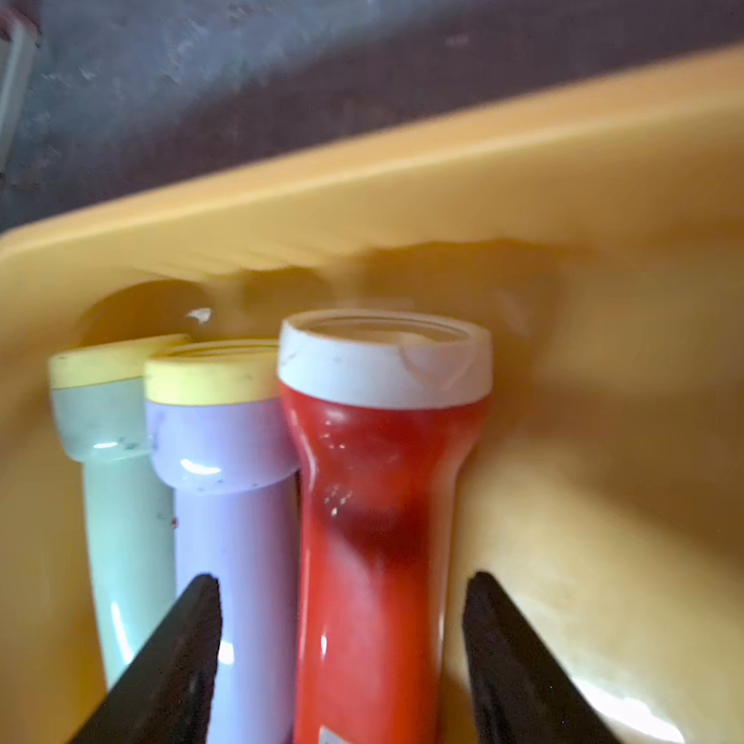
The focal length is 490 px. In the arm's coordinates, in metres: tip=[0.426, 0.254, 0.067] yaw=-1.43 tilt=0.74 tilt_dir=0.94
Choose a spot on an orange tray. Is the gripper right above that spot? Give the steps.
Orange tray: at (733, 239)
Going straight down, the gripper lands at: (371, 580)
Gap right in the picture ≈ 0.064 m
Gap up in the picture ≈ 0.068 m
Picture right, in the arm's axes = (cos(yaw), sin(yaw)) = (cos(-1.43), sin(-1.43)) = (0.140, -0.990)
Picture up, in the arm's axes = (-sin(yaw), cos(yaw)) = (0.990, 0.140)
Move = gap right × picture right + gap up × picture up = 0.064 × (0.140, -0.990) + 0.068 × (0.990, 0.140) = (0.076, -0.054) m
New position = tip + move = (0.426, 0.254) + (0.076, -0.054) = (0.502, 0.200) m
Length of the move = √(0.076² + (-0.054)²) = 0.093 m
Lined up (within 0.02 m)? 0.093 ≥ 0.02, so no
